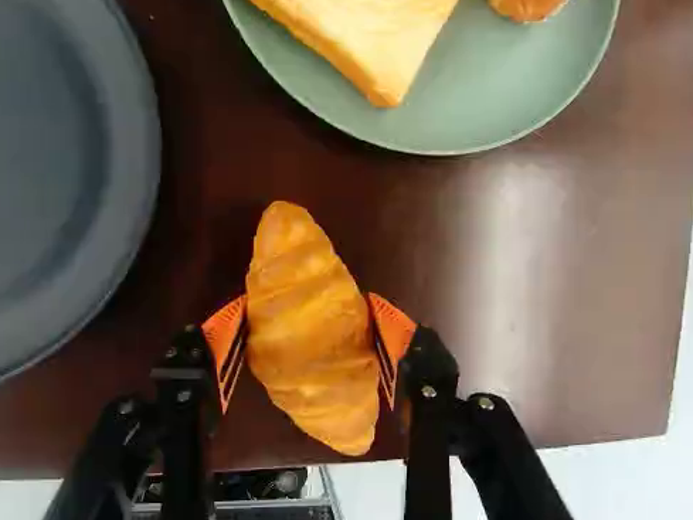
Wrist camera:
* **Distance (the dark plate at pixel (2, 135), the croissant at pixel (311, 353)) (centimeters):** 19.2
* **the croissant at pixel (311, 353) long side (centimeters):** 10.7
* **object width the croissant at pixel (311, 353) (centimeters):** 5.6
